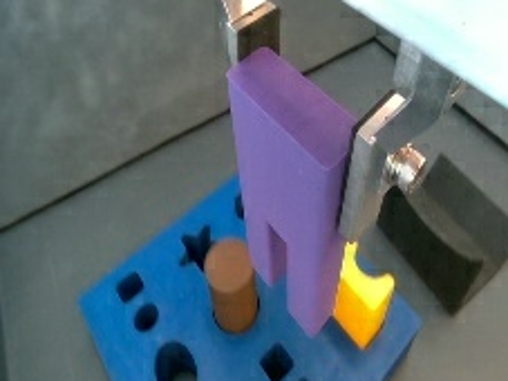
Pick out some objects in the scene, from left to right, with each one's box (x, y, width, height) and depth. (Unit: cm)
brown cylinder: [204, 238, 53, 96]; 28.2 cm
yellow block: [333, 244, 61, 106]; 27.1 cm

